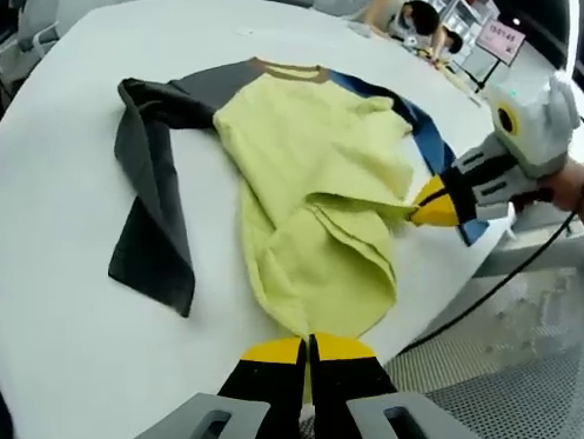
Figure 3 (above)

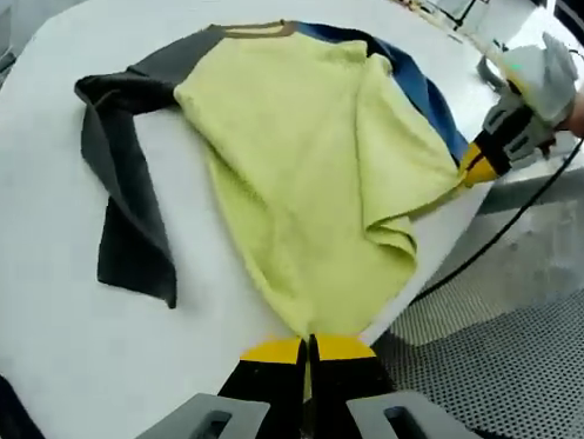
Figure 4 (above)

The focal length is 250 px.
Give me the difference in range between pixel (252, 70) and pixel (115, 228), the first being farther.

~10.0cm

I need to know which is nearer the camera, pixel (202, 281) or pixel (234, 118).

pixel (202, 281)

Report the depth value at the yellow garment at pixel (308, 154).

~20.0cm

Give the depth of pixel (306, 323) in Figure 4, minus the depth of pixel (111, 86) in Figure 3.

-7.9cm

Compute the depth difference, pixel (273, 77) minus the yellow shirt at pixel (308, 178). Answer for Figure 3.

~10.5cm

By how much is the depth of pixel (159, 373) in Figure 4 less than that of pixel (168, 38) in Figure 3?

21.4cm

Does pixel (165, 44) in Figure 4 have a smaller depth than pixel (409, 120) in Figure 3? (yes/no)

yes

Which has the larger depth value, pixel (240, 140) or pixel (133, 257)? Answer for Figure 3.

pixel (240, 140)

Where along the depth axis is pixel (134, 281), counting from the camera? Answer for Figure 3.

~13.3cm

